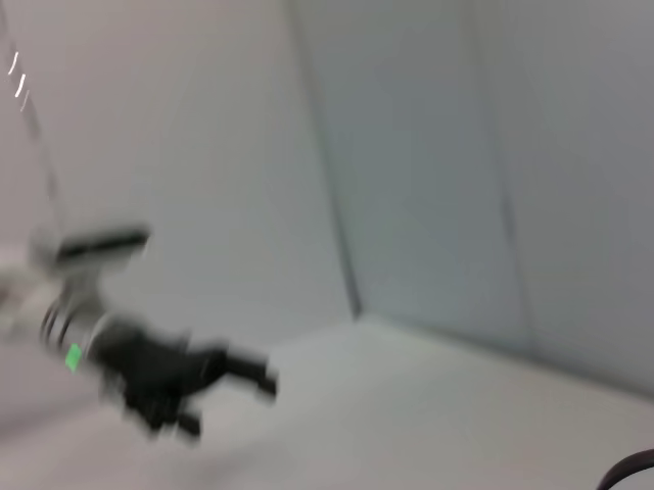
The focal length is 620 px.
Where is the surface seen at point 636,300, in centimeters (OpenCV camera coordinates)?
(28.0, 5.0, 57.9)

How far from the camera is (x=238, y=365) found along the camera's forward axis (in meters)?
0.550

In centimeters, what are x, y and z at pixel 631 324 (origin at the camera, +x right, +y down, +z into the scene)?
(28.2, 7.4, 59.3)

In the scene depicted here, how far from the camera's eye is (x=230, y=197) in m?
0.946

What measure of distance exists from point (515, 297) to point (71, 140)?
614 millimetres

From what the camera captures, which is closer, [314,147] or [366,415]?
[366,415]

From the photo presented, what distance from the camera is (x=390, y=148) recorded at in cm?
83.9

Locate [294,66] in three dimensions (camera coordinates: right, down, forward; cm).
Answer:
(-6.2, -28.5, 98.4)

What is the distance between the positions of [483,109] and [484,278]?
0.207 meters

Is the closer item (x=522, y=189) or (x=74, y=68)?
(x=522, y=189)

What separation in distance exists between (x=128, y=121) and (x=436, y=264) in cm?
47.4

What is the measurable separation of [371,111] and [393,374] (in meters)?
0.355

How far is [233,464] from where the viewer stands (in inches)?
24.14

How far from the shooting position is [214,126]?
930mm

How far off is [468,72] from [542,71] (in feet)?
0.330

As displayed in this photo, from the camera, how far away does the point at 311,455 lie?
0.600 metres

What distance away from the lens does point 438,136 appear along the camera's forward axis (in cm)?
74.8

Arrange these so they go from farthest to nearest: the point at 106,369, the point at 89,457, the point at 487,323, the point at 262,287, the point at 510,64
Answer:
the point at 262,287 > the point at 487,323 > the point at 89,457 > the point at 510,64 > the point at 106,369

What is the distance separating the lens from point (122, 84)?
0.870m

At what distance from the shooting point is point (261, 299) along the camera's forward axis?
0.980 meters

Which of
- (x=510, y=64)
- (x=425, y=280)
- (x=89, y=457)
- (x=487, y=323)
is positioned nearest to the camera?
(x=510, y=64)

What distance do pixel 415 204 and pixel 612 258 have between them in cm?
29.5

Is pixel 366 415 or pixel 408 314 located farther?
pixel 408 314
